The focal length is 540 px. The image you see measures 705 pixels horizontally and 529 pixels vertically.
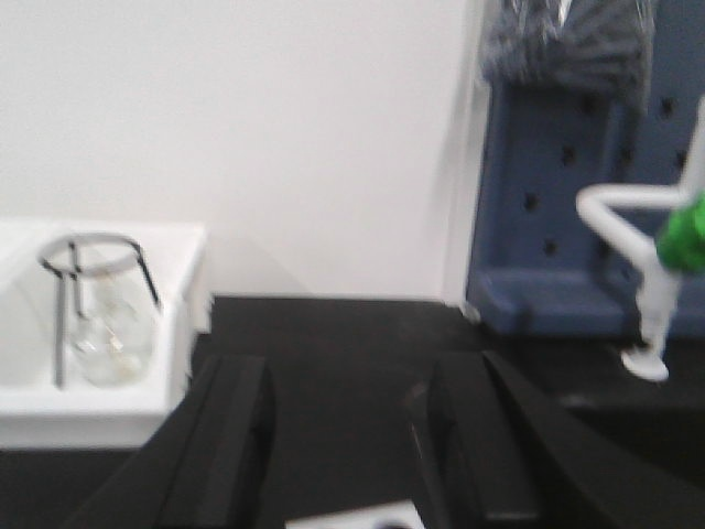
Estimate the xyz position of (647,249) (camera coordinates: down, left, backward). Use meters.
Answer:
(0.000, -0.202, -0.377)

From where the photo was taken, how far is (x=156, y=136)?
0.62 m

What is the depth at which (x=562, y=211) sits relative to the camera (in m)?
0.65

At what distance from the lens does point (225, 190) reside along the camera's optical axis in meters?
0.65

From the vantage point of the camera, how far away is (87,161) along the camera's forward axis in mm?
625

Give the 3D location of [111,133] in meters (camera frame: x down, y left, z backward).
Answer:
(-0.131, 0.271, -0.616)

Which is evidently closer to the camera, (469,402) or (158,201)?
(469,402)

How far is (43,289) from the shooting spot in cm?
52.0

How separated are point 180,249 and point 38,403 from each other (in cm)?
23.1

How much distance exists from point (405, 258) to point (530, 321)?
0.17 m

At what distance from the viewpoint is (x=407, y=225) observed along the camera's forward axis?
0.68m

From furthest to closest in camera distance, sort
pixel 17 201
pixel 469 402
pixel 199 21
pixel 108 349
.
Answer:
pixel 17 201 → pixel 199 21 → pixel 108 349 → pixel 469 402

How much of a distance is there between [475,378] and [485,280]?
56.9 cm

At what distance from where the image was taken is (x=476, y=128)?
62.6cm

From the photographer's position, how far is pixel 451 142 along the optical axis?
2.111 feet

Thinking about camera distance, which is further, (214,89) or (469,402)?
(214,89)

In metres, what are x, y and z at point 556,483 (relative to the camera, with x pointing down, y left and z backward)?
(0.030, -0.027, -0.072)

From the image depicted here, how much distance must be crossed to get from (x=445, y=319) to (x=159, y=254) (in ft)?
1.12

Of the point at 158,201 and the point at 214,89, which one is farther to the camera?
the point at 158,201

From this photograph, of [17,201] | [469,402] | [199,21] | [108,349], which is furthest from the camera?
[17,201]

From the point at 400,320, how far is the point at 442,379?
1.832ft

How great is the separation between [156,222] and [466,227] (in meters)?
0.37

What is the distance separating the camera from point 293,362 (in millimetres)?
563
